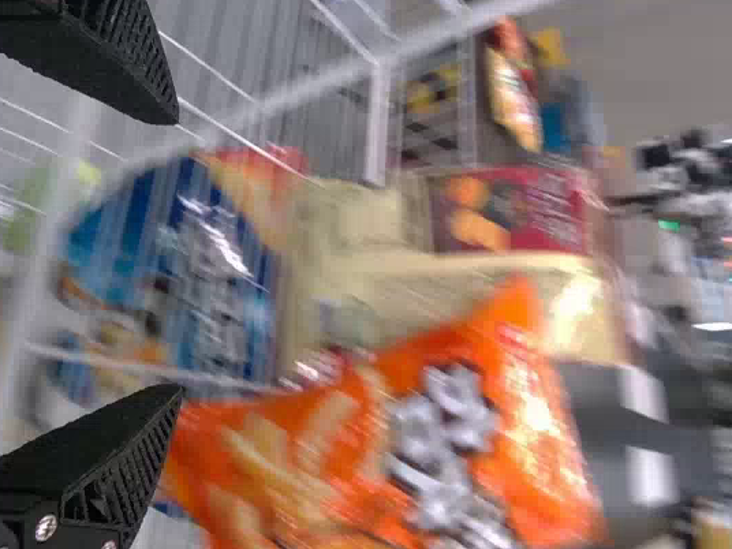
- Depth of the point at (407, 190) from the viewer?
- Approx. 36.2 cm.
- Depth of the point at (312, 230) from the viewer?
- Approx. 36.8 cm.
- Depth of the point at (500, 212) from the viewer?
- Approx. 35.3 cm.
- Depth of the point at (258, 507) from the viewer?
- Approx. 28.1 cm.
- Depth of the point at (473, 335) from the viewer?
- Approx. 28.7 cm.
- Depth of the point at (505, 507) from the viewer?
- Approx. 28.3 cm.
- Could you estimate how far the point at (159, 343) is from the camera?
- Approx. 40.8 cm.
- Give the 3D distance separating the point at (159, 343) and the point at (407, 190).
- Approx. 21.6 cm.
